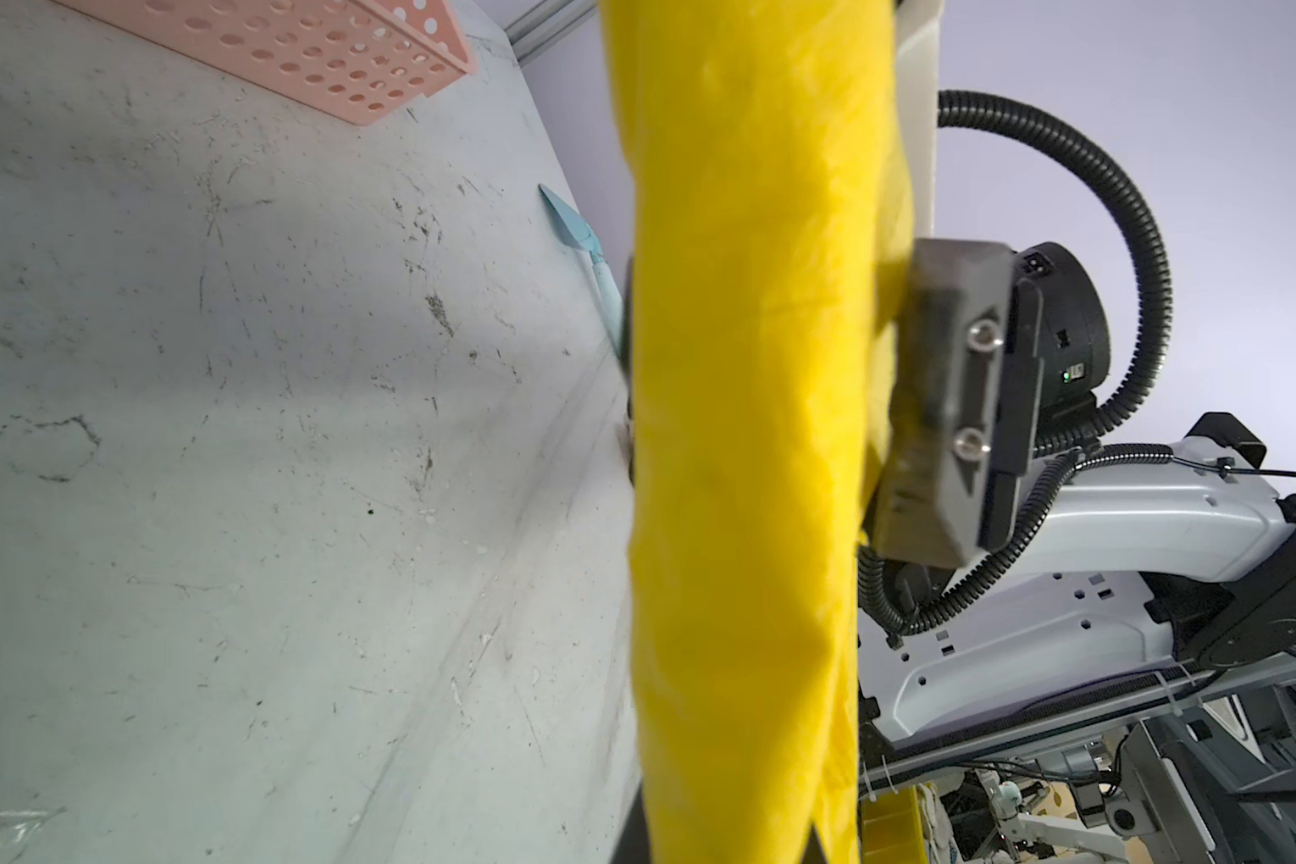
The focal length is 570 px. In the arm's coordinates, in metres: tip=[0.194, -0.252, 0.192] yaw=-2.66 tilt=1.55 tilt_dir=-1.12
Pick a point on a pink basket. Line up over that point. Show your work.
Pink basket: at (275, 23)
Where the gripper would land: below the picture
Offset right in the picture ≈ -0.202 m
Offset up in the picture ≈ 0.263 m
Picture right, in the arm's axes = (cos(yaw), sin(yaw)) = (cos(-2.66), sin(-2.66)) = (-0.886, -0.463)
Picture up, in the arm's axes = (-sin(yaw), cos(yaw)) = (0.463, -0.886)
Move = offset right × picture right + offset up × picture up = -0.202 × (-0.886, -0.463) + 0.263 × (0.463, -0.886) = (0.301, -0.139) m
New position = tip + move = (0.194, -0.252) + (0.301, -0.139) = (0.495, -0.391) m
Distance to move = √(0.301² + (-0.139)²) = 0.332 m
Lined up before the move (within 0.02 m)? 0.332 ≥ 0.02, so no
